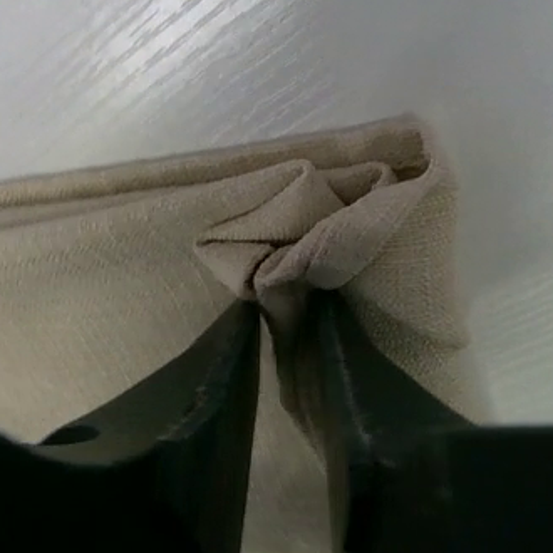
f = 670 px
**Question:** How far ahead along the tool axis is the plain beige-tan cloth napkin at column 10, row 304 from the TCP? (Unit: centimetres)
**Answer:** 1.0

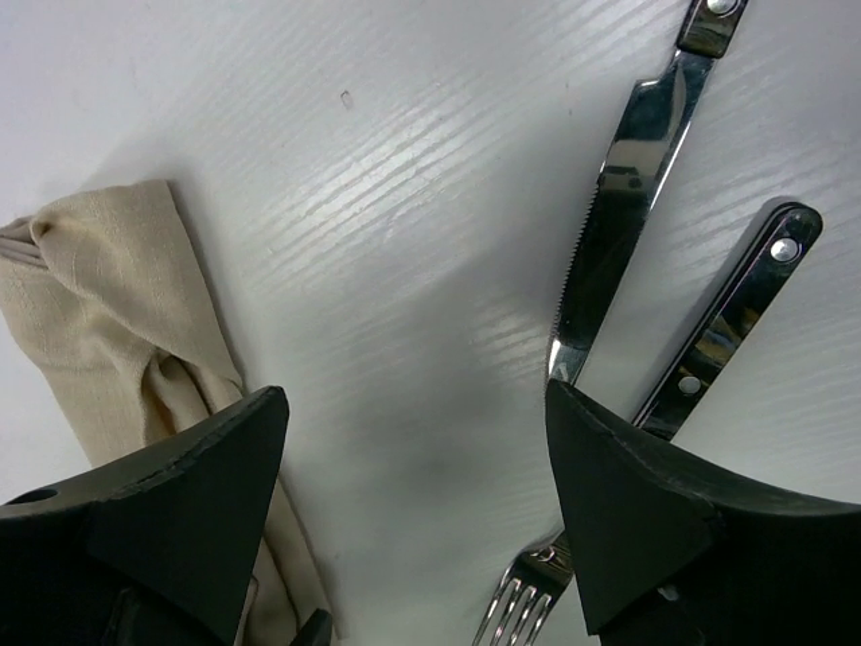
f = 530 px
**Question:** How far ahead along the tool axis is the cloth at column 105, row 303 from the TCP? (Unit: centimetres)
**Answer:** 5.0

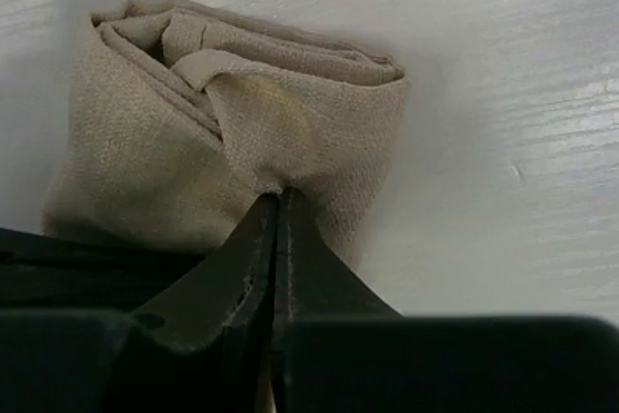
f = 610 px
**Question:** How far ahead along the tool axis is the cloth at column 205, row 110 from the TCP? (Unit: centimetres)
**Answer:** 1.7

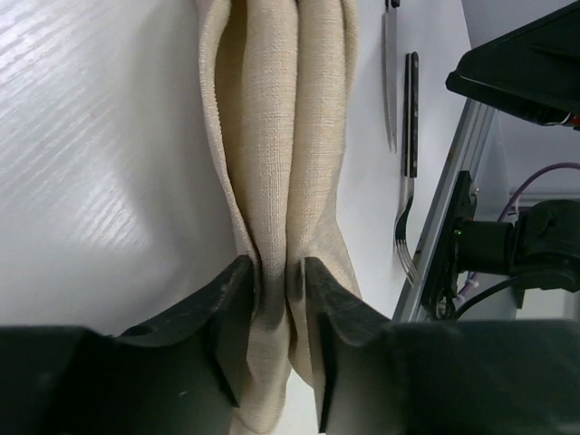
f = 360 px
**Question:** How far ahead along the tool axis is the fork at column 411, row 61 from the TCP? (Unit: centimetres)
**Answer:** 23.5

